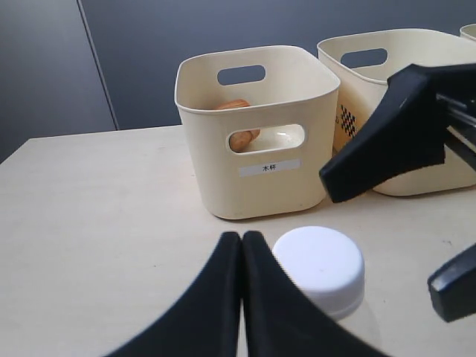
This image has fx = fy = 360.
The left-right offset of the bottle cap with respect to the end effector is 4 centimetres right.
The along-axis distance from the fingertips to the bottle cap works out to 5 centimetres.
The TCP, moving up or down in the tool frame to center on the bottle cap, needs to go 4 centimetres down.
